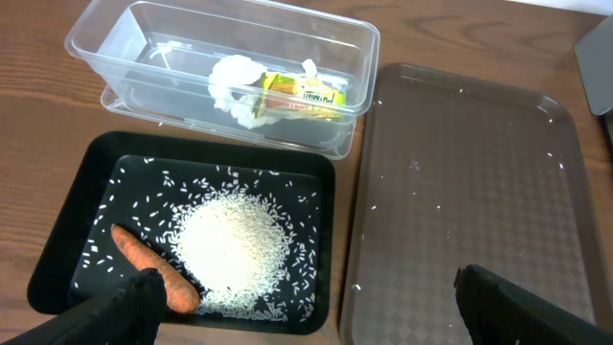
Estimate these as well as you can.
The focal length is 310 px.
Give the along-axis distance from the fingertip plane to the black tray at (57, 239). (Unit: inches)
6.8 inches
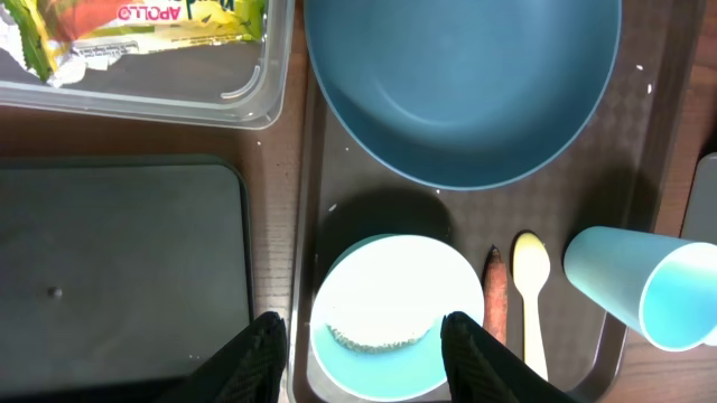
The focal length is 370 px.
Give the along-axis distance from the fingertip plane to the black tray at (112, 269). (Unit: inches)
5.1 inches
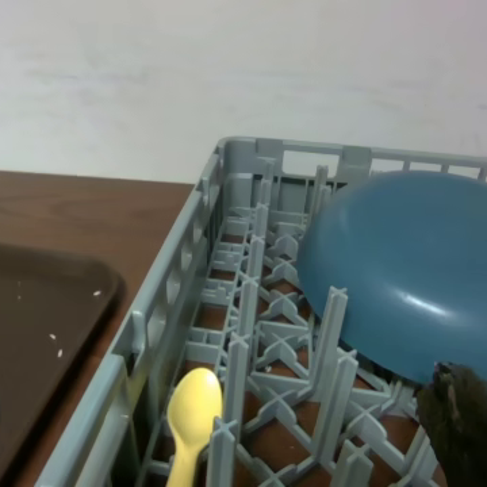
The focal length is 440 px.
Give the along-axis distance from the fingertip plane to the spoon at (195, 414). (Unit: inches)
4.6 inches
